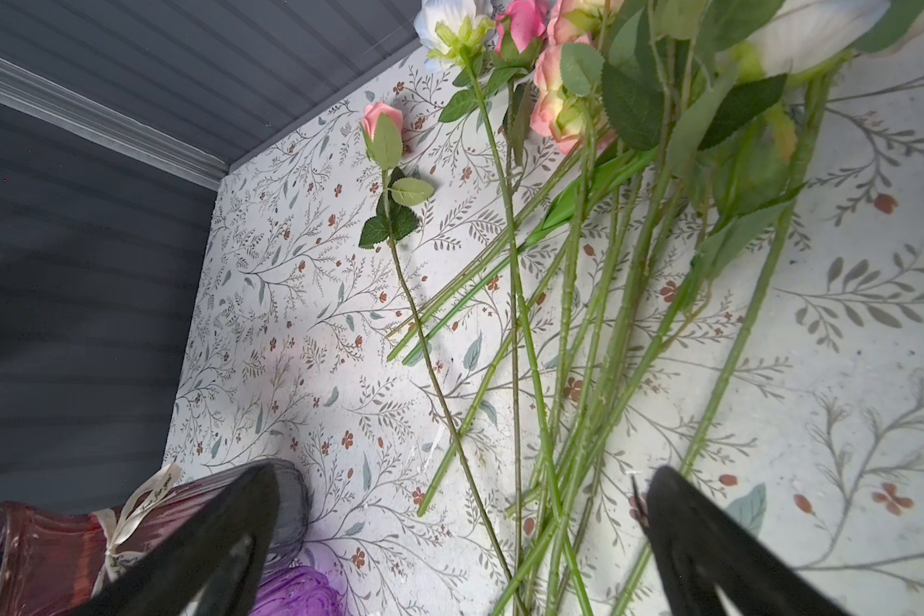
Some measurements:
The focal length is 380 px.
Which side of the fingers is the pink vase on, and how far over (millimeters)? No need to be exact.
left 288

The pink rose @ x=378, y=109: how far in front of the fingers, along the direction the hand points (millimeters)? No need to be exact. Leave out the unit.
390

to point at the pink rose @ x=378, y=109 how must the gripper move in left right and up down
[millimeters] No need to be exact.
left 88 / up 48

How far ahead, along the approach direction, is the pink vase from the gripper fingers (millimeters)? No need to be exact. Leave out the unit.
98

